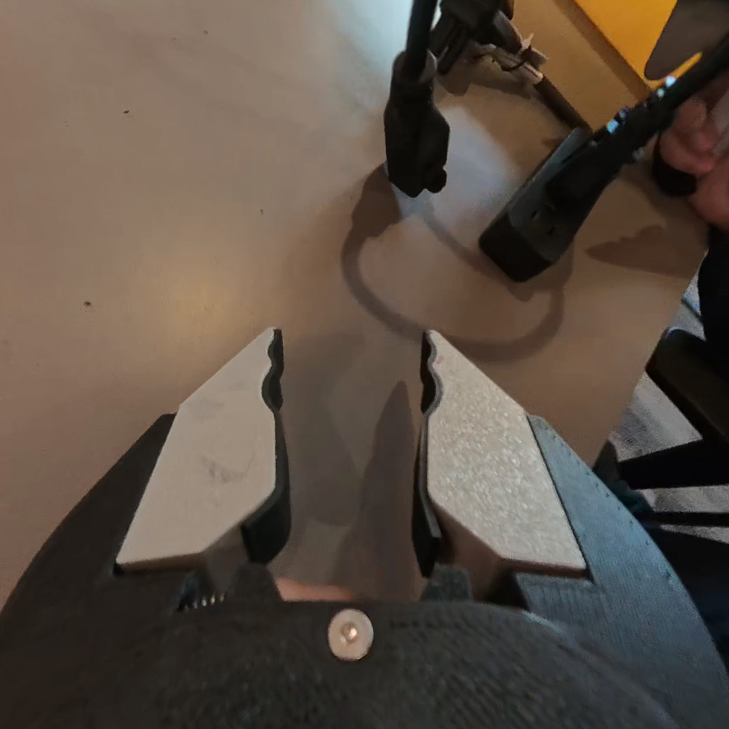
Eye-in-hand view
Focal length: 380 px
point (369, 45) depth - 23.3 cm.
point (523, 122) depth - 27.2 cm.
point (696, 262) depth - 30.7 cm.
